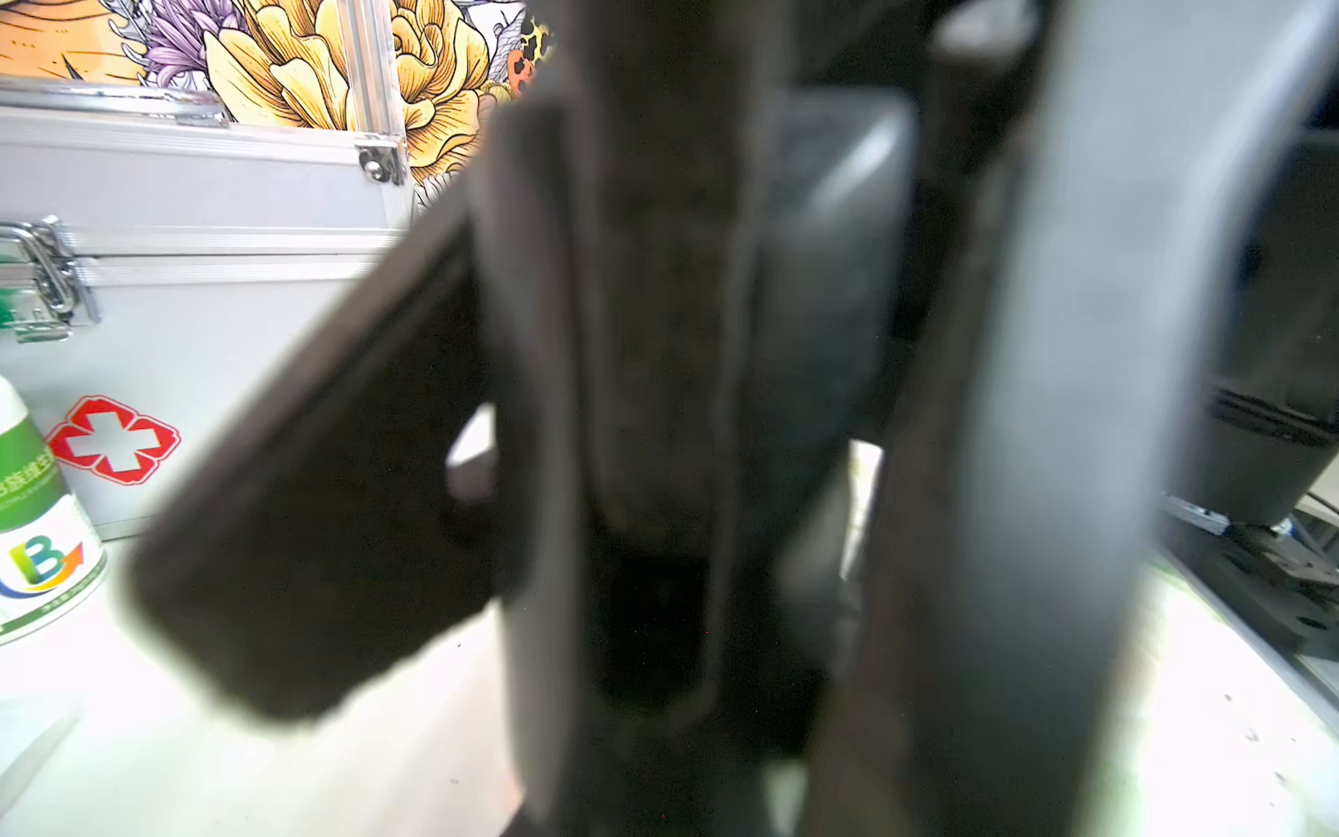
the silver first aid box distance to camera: 0.18 meters
